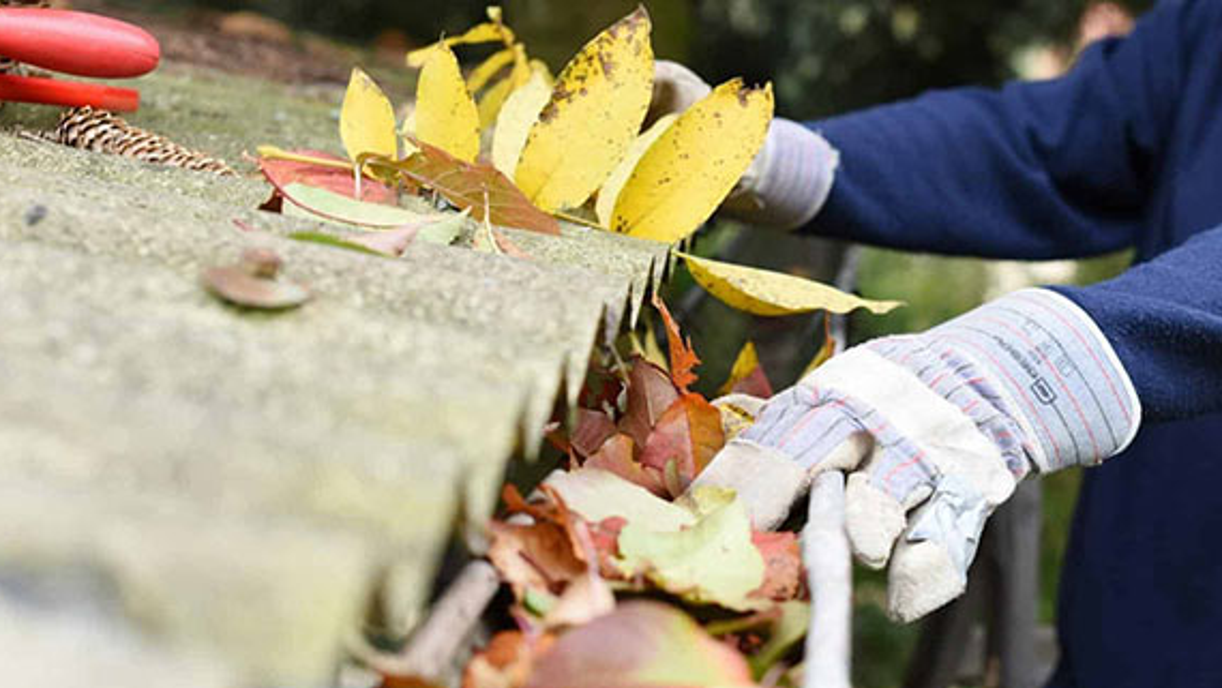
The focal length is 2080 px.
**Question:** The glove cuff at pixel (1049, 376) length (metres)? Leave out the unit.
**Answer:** 0.116

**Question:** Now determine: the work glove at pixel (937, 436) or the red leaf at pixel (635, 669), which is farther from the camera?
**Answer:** work glove

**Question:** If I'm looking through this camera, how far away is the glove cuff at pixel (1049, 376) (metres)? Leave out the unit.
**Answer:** 1.196

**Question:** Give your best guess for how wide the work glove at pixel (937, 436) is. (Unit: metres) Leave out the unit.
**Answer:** 0.142

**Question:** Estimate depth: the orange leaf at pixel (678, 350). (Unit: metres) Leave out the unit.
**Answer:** 1.174

